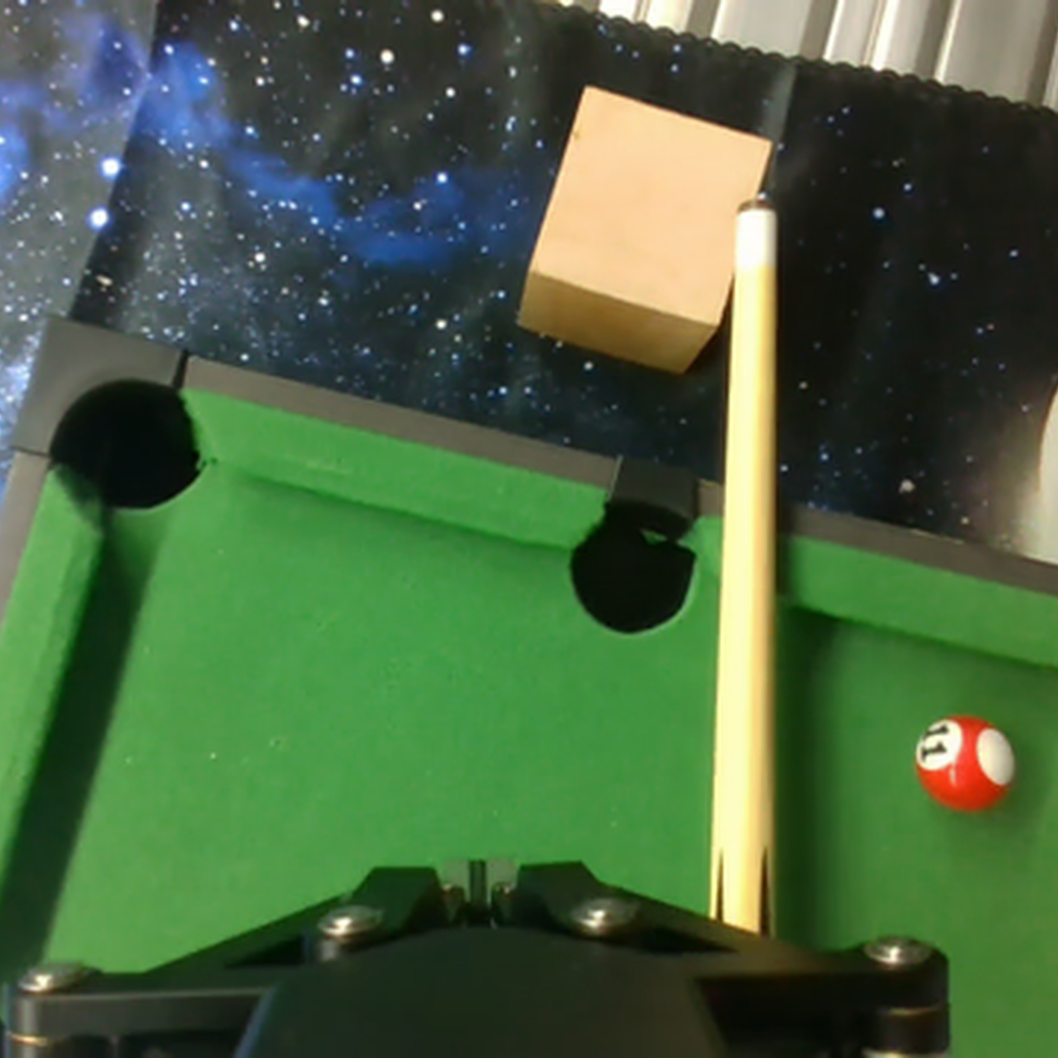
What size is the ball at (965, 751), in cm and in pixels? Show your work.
True span ≈ 2.4 cm
Edge pixels: (965, 718), (965, 809)
Apparent span = 809 − 718 = 91 px
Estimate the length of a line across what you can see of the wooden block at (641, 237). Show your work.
True span ≈ 7.7 cm
Edge pixels: (607, 355), (678, 116)
Apparent span = √((678 − 607)² + (355 − 116)²) = 249 px
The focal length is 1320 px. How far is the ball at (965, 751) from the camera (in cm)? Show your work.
Depth = focal length × true span / apparent span = 1320 × 2.4 / 91 = 34.8 cm
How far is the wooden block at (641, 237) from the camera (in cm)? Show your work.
Depth = focal length × true span / apparent span = 1320 × 7.7 / 249 = 40.8 cm
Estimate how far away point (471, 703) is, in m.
0.369
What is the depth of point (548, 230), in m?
0.382
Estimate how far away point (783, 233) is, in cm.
44.5
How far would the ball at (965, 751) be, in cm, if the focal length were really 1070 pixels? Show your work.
Depth = focal length × true span / apparent span = 1070 × 2.4 / 91 = 28.2 cm
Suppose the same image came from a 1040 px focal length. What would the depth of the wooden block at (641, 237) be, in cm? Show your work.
Depth = focal length × true span / apparent span = 1040 × 7.7 / 249 = 32.2 cm
